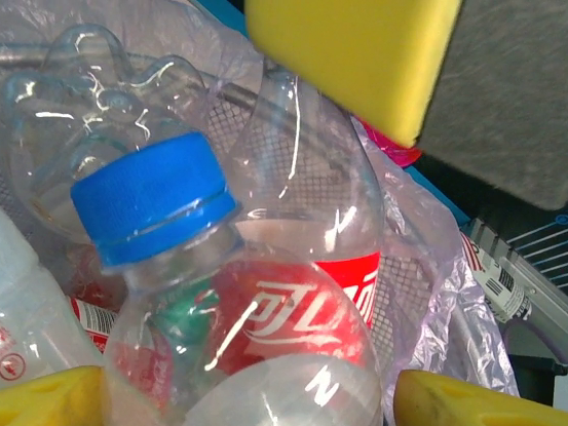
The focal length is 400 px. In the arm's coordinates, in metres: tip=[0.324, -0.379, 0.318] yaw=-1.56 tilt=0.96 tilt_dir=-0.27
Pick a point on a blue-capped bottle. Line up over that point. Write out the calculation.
Blue-capped bottle: at (254, 337)
Spot straight below the gripper: (248, 390)
Error right in the picture: about -0.006 m
Error up in the picture: about 0.009 m
Picture right, in the arm's axes = (cos(yaw), sin(yaw)) = (cos(-1.56), sin(-1.56)) = (0.011, -1.000)
Picture up, in the arm's axes = (-sin(yaw), cos(yaw)) = (1.000, 0.011)
Move = error right * picture right + error up * picture up = -0.006 * (0.011, -1.000) + 0.009 * (1.000, 0.011) = (0.009, 0.006) m
Target = tip + move = (0.324, -0.379) + (0.009, 0.006) = (0.333, -0.373) m
Distance to move = sqrt(0.009^2 + 0.006^2) = 0.011 m
Lined up before moving (within 0.02 m)? 0.011 < 0.02, so yes
